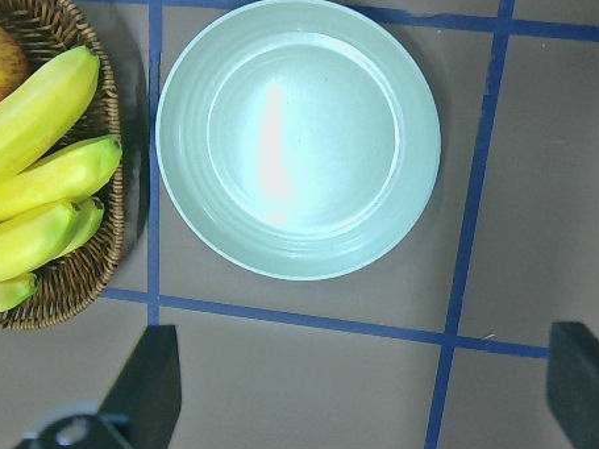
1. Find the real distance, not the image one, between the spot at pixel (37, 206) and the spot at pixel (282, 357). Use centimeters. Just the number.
22
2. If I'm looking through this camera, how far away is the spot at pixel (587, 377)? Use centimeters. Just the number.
12
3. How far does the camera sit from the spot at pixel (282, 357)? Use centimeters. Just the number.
51
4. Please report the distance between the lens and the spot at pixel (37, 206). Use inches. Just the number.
17
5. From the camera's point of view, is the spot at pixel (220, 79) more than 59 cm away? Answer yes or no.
No
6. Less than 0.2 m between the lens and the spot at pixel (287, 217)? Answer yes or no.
No
